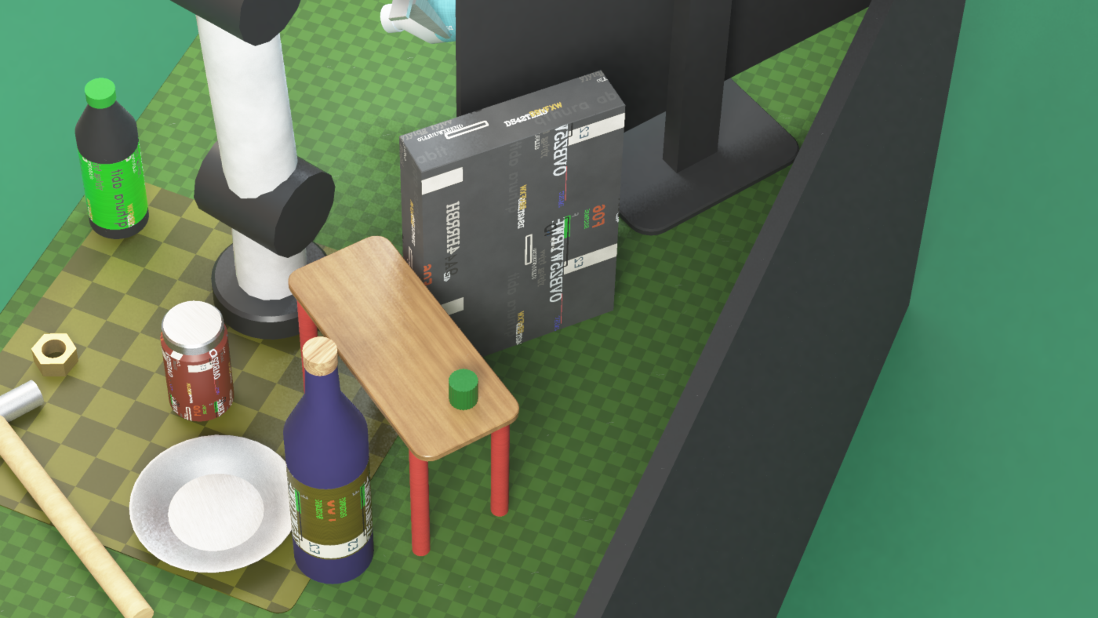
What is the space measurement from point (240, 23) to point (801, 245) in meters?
0.576

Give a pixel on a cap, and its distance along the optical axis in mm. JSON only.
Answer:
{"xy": [463, 389], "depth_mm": 2469}

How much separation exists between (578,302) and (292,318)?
28.8 cm

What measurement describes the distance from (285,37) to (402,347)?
0.634 metres

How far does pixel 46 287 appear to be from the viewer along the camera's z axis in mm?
2803

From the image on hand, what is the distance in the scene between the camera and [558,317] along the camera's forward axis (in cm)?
276.0

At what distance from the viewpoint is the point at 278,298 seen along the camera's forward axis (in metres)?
2.749

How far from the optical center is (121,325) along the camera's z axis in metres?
2.769

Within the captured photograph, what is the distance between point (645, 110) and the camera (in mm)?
2845

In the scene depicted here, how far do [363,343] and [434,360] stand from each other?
69 millimetres

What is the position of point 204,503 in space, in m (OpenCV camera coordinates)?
(-0.331, 0.186, 2.624)

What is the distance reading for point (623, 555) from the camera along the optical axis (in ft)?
7.312

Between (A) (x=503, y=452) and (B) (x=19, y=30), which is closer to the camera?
(A) (x=503, y=452)

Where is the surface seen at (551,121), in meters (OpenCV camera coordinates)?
(0.003, -0.175, 2.549)

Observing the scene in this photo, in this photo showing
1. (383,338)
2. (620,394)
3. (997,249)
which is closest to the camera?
(383,338)

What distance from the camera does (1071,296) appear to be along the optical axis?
3623mm

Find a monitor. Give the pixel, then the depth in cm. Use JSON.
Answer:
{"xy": [657, 81], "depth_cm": 282.4}

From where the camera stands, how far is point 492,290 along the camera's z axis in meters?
2.680

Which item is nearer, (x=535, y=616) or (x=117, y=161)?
(x=535, y=616)
